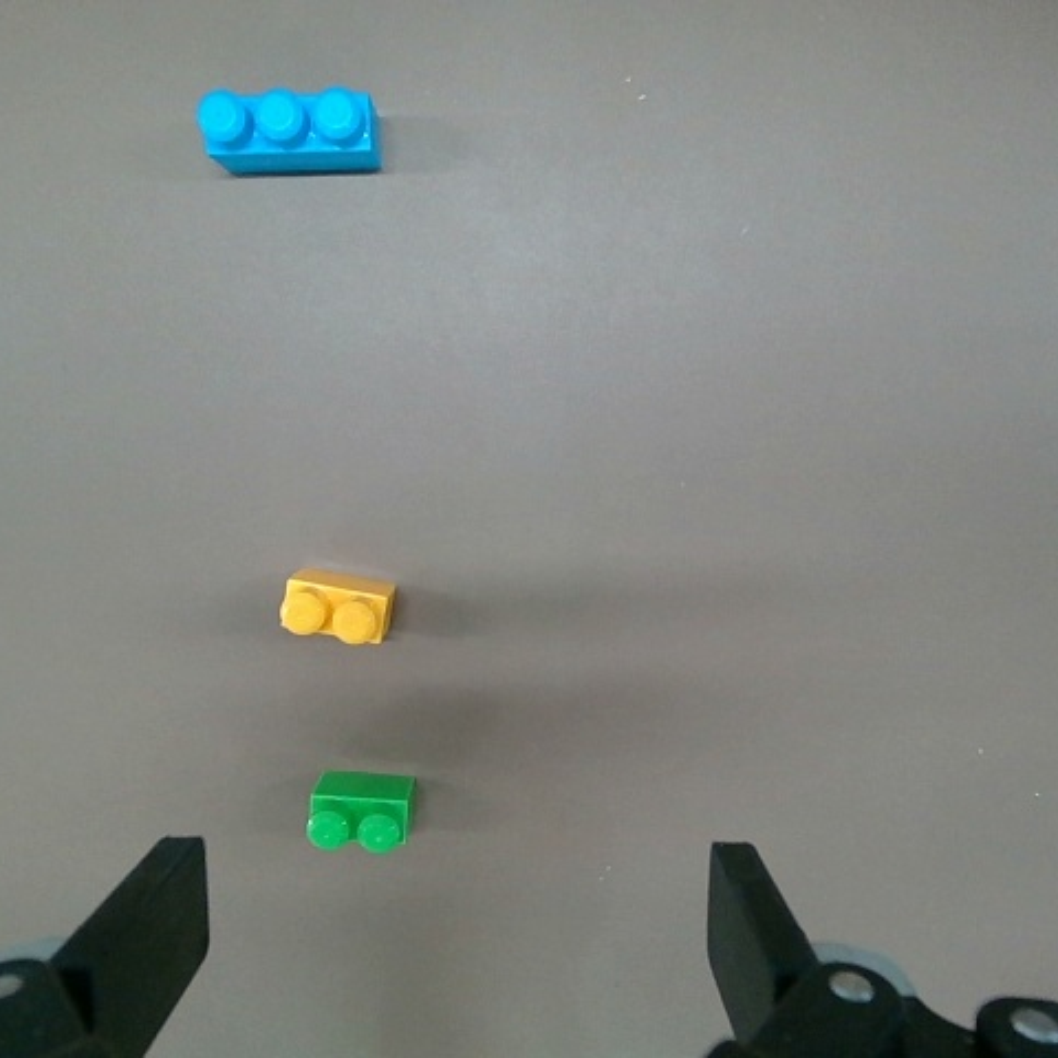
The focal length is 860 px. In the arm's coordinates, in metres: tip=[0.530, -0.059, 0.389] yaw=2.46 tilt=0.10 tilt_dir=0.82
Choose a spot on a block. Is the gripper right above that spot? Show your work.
Block: at (267, 133)
Where the gripper would land: (504, 520)
Error right in the picture ~ -0.128 m
Error up in the picture ~ 0.229 m
Picture right, in the arm's axes = (cos(yaw), sin(yaw)) = (cos(2.46), sin(2.46)) = (-0.777, 0.630)
Picture up, in the arm's axes = (-sin(yaw), cos(yaw)) = (-0.630, -0.777)
Move = error right * picture right + error up * picture up = -0.128 * (-0.777, 0.630) + 0.229 * (-0.630, -0.777) = (-0.045, -0.259) m
Goal = tip + move = (0.530, -0.059) + (-0.045, -0.259) = (0.485, -0.318) m
Distance to move = sqrt((-0.045)**2 + (-0.259)**2) = 0.263 m
Lined up (within 0.02 m)? 0.263 >= 0.02, so no
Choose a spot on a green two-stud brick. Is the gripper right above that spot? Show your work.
Green two-stud brick: at (364, 805)
Where the gripper would land: (504, 520)
Error right in the picture ~ -0.092 m
Error up in the picture ~ -0.176 m
Picture right, in the arm's axes = (cos(yaw), sin(yaw)) = (cos(2.46), sin(2.46)) = (-0.777, 0.630)
Picture up, in the arm's axes = (-sin(yaw), cos(yaw)) = (-0.630, -0.777)
Move = error right * picture right + error up * picture up = -0.092 * (-0.777, 0.630) + (-0.176) * (-0.630, -0.777) = (0.182, 0.079) m
Goal = tip + move = (0.530, -0.059) + (0.182, 0.079) = (0.712, 0.020) m
Distance to move = sqrt(0.182**2 + 0.079**2) = 0.198 m
Lined up (within 0.02 m)? 0.198 >= 0.02, so no
